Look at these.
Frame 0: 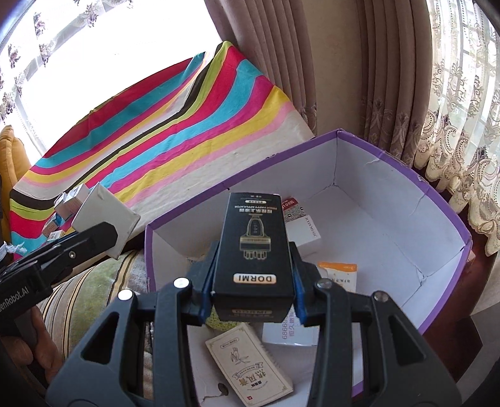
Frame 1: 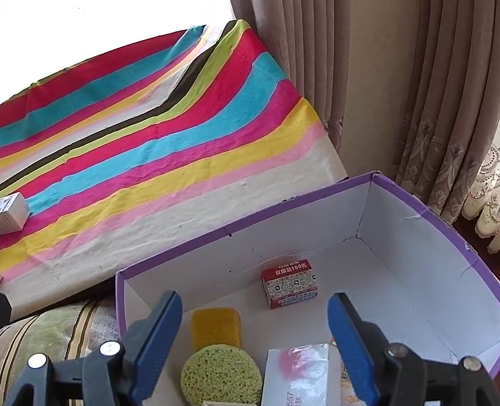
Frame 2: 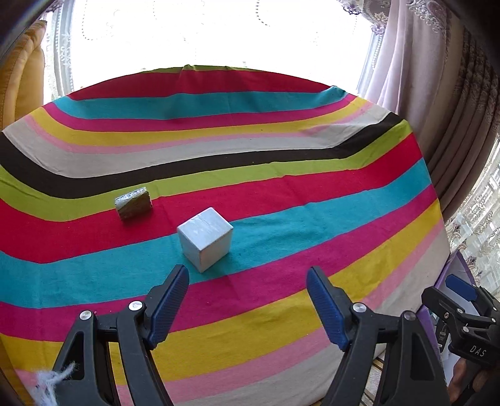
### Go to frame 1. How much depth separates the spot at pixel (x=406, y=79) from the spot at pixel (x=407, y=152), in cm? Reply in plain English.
The difference in camera distance, the spot at pixel (x=407, y=152) minus the spot at pixel (x=406, y=79), is 14.5 centimetres.

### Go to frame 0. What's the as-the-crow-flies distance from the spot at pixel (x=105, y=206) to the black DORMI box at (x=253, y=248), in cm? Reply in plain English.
A straight line from the spot at pixel (x=105, y=206) to the black DORMI box at (x=253, y=248) would be 10.8 centimetres long.

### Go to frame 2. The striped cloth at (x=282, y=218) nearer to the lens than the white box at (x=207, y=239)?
No.

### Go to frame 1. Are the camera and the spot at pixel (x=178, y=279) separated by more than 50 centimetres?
No.

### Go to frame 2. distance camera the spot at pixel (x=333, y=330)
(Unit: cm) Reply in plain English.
The camera's distance to the spot at pixel (x=333, y=330) comes out to 6.8 centimetres.

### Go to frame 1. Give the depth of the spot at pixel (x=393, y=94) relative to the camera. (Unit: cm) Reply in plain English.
The z-distance from the camera to the spot at pixel (x=393, y=94) is 76.3 centimetres.

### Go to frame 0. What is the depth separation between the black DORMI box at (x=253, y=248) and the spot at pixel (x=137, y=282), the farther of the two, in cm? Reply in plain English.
The camera's distance to the spot at pixel (x=137, y=282) is greater than its distance to the black DORMI box at (x=253, y=248) by 8.3 centimetres.

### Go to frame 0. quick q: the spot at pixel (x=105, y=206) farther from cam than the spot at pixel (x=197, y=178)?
No.

